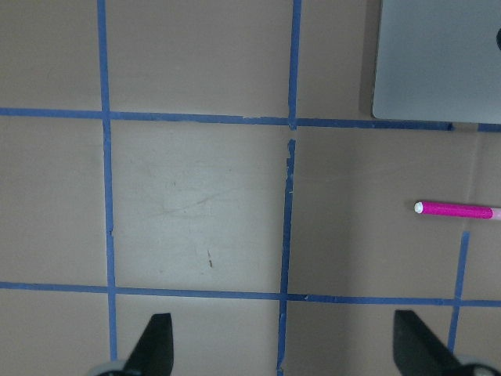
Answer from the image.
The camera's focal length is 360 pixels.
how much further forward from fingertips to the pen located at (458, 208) The pen located at (458, 208) is 32 cm ahead.
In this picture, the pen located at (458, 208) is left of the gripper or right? Should be right.
